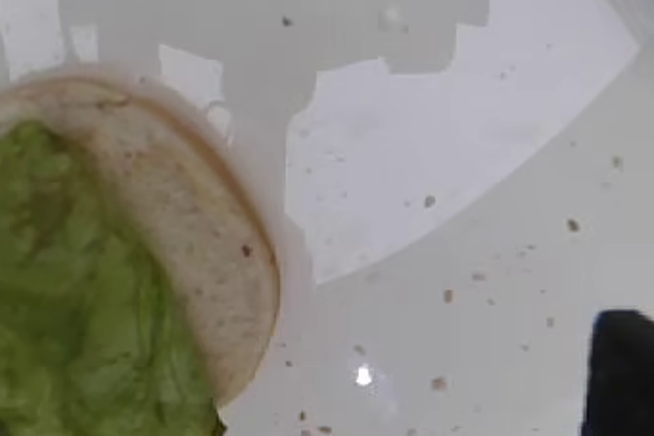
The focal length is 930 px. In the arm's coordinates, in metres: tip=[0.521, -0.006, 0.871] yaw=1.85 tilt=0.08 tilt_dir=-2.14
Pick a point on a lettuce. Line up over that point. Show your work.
Lettuce: pixel (56, 323)
Going straight down, the gripper lands at: (279, 138)
Gap right in the image ≈ -0.046 m
Gap up in the image ≈ -0.034 m
Image right, in the arm's axes = (cos(yaw), sin(yaw)) = (cos(1.85), sin(1.85)) = (-0.276, 0.961)
Image up, in the arm's axes = (-sin(yaw), cos(yaw)) = (-0.961, -0.276)
Move = gap right × image right + gap up × image up = -0.046 × (-0.276, 0.961) + (-0.034) × (-0.961, -0.276) = (0.045, -0.035) m
New position = tip + move = (0.521, -0.006) + (0.045, -0.035) = (0.566, -0.041) m
Distance to move = √(0.045² + (-0.035)²) = 0.057 m
Lined up before the move (within 0.02 m)? 0.057 ≥ 0.02, so no
